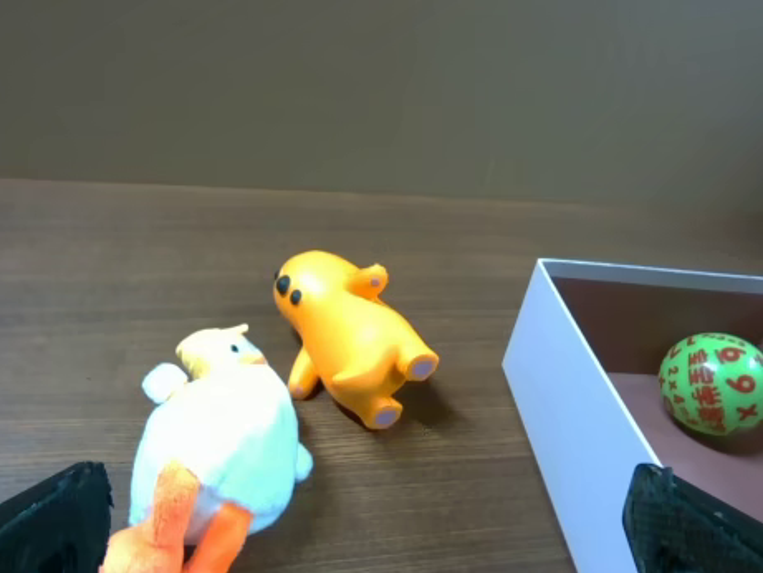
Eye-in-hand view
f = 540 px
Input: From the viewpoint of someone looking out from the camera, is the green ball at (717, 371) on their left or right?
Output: Right.
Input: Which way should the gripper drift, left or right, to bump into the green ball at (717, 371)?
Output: Right.
